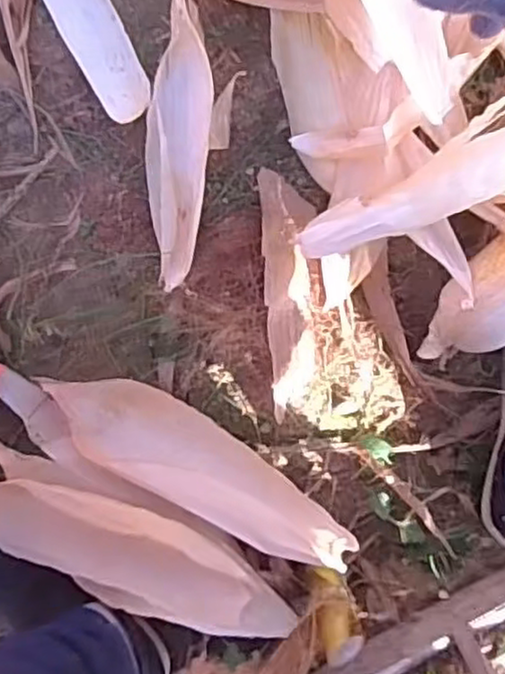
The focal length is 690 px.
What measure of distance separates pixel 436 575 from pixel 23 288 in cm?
44.2

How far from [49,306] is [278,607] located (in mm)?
343

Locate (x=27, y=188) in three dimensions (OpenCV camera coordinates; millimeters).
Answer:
(-197, -130, 584)

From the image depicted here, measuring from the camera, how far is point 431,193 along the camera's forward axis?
50.5 centimetres

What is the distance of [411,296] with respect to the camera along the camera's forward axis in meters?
0.629

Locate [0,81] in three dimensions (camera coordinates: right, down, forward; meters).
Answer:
(-0.217, -0.220, 0.562)

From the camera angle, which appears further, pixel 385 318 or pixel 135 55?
pixel 385 318

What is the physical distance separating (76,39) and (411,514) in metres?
0.517

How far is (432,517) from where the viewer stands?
655 mm

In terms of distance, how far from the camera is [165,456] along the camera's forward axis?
0.625 m

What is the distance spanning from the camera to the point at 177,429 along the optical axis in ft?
2.119

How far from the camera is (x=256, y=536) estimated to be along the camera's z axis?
23.26 inches

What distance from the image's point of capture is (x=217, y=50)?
0.570 meters

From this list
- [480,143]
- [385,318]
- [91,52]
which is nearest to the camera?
[480,143]

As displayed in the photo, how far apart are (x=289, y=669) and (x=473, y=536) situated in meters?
0.238

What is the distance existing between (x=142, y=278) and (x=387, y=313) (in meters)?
0.224

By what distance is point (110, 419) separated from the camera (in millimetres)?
623

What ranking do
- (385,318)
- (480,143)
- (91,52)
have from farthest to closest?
1. (385,318)
2. (91,52)
3. (480,143)

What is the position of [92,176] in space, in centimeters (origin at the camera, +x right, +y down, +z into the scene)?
(-14.3, -14.3, 59.5)

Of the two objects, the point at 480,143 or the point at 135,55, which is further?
the point at 135,55

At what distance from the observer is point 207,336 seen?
60.9 cm

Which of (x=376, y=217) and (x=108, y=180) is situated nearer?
(x=376, y=217)

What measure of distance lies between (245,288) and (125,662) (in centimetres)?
30.2
